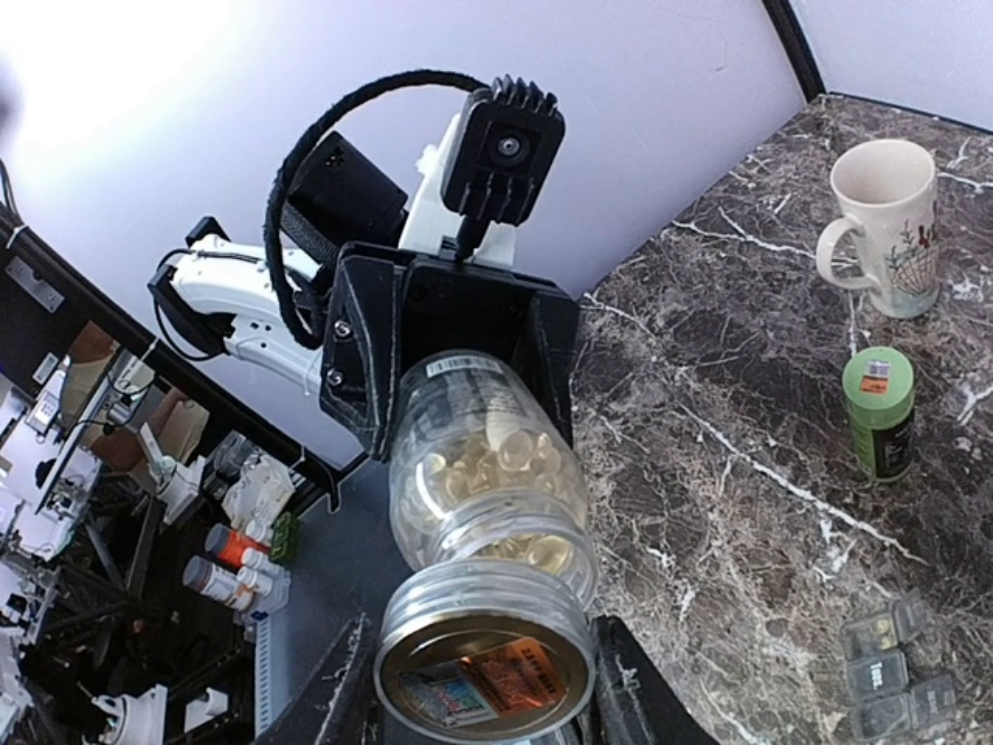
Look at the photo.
jaw tips to the small green bottle forward along the gripper's pointing direction (mm) = 181
L/R of the small green bottle w.r.t. gripper = right
the lid at pixel (484, 660) fingertip range (mm) = 15
